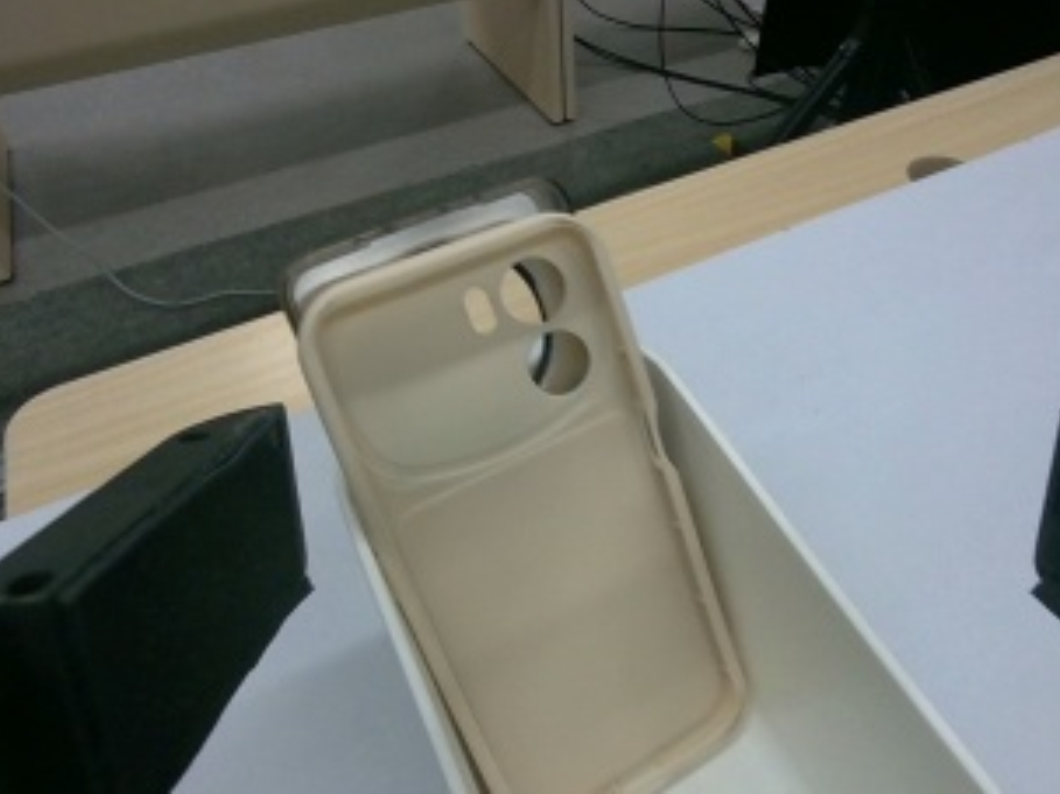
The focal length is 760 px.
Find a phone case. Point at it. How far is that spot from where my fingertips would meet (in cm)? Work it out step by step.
Where the fingertips would meet: pixel (672, 425), depth ≈ 11.4 cm
Phone case: pixel (470, 365), depth ≈ 19.9 cm
Forward = object depth - fingertip depth = 19.9 - 11.4 = 8.5 cm
Right of the fingertips ≈ -4.5 cm
Down from the fingertips ≈ -1.0 cm
Total distance = √(forward² + right² + down²) = √(8.5² + (-4.5)² + (-1.0)²) = 9.7 cm
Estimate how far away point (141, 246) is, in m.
1.506
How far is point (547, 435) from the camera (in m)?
0.212
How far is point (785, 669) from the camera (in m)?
0.210
